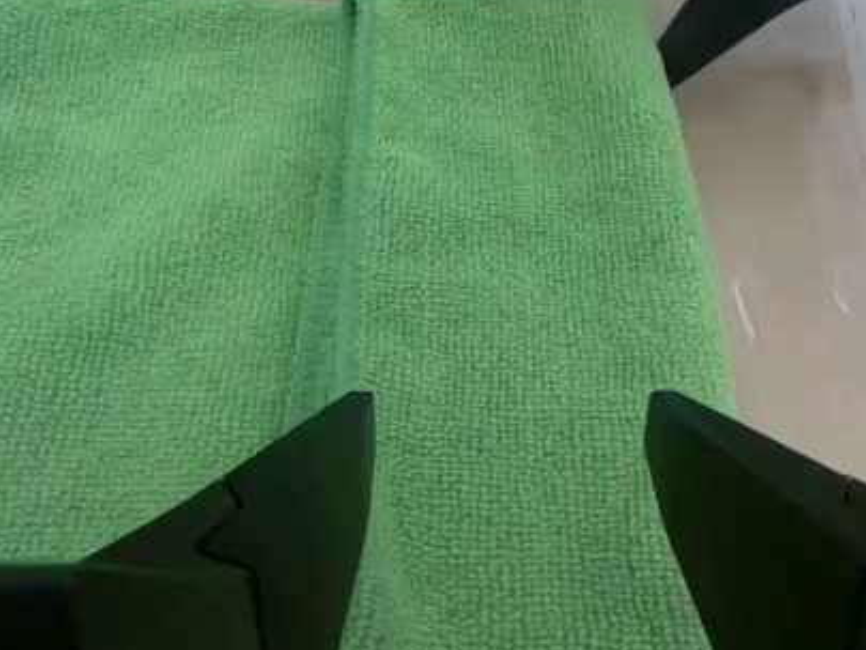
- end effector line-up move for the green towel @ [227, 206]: left: 70 mm; up: 16 mm
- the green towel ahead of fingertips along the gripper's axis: 78 mm
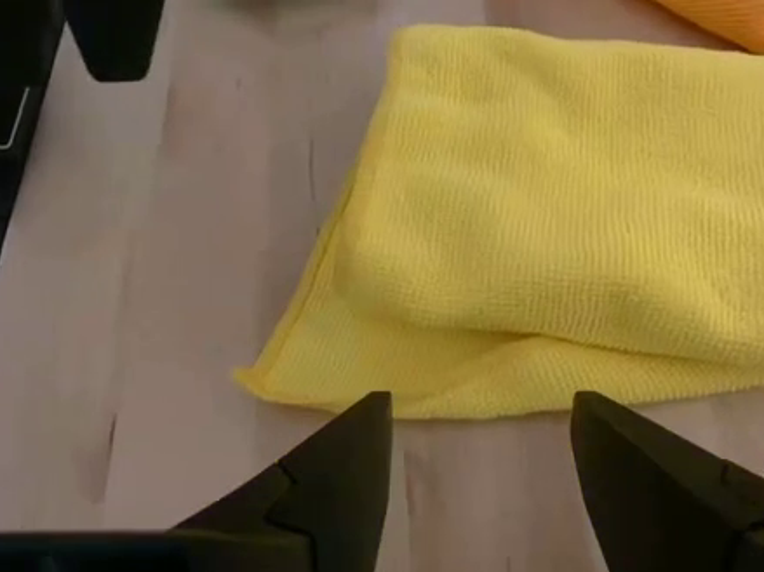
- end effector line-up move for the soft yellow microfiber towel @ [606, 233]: right: 36 mm; up: 22 mm
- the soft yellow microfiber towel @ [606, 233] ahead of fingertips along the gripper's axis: 61 mm
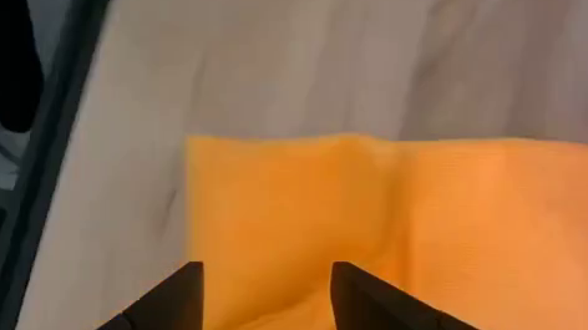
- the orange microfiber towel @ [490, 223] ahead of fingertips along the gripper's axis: 70 mm
